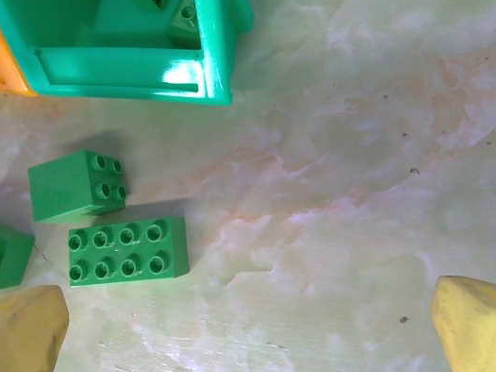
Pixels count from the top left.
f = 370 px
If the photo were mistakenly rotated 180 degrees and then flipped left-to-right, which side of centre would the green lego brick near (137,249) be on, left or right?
Left.
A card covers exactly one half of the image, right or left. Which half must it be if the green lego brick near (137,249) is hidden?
Left.
